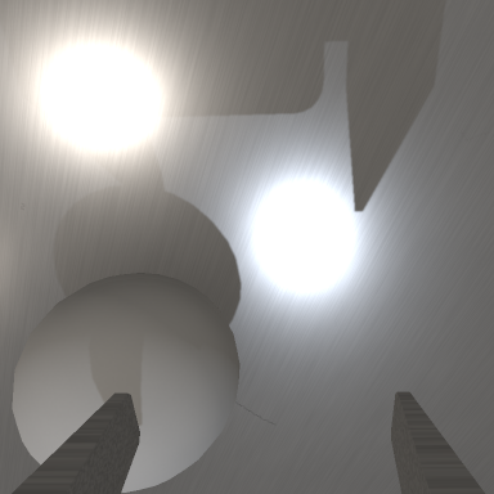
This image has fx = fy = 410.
### Current distance from fingertips to the ball at x=137, y=356 in inches?
1.4 in

### Current distance from fingertips to the surface at x=413, y=156 in inches?
3.7 in

### Current distance from fingertips to the surface at x=287, y=362 in inches?
3.1 in

### Current distance from fingertips to the surface at x=423, y=263 in inches?
3.4 in

